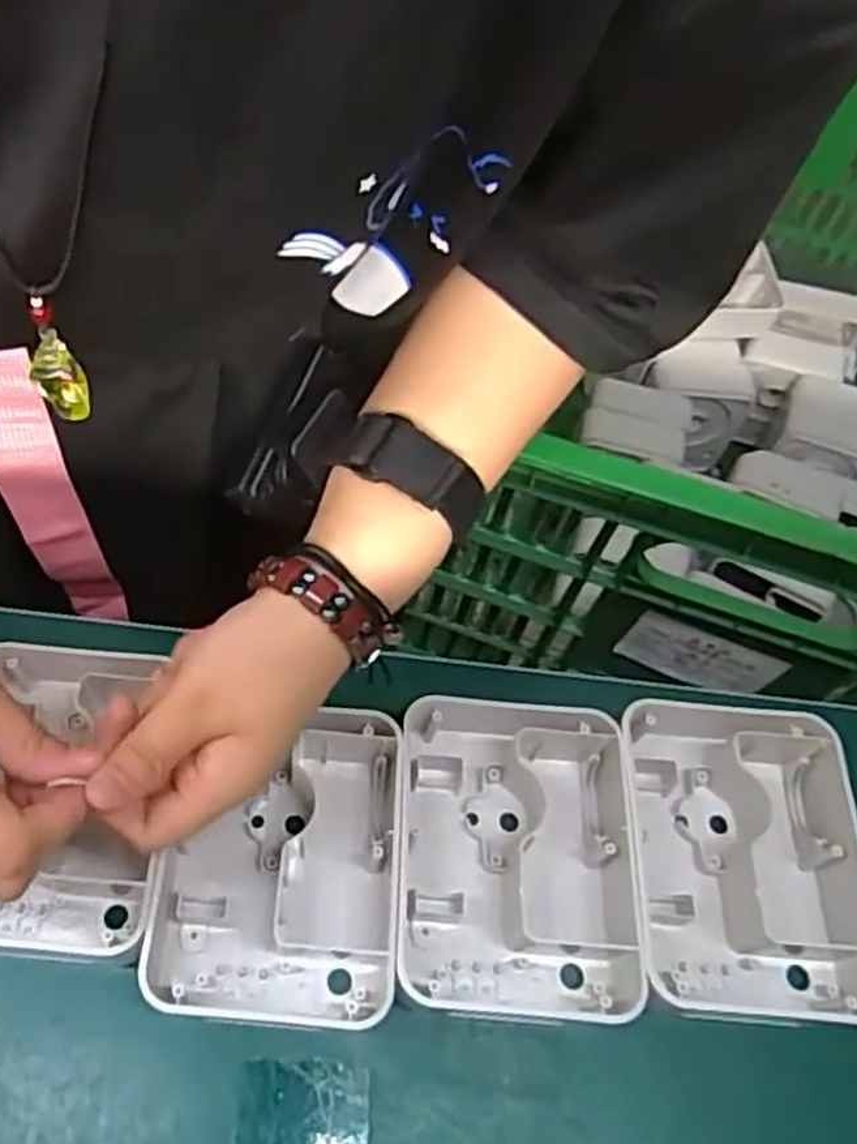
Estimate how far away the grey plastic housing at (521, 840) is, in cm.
39.3
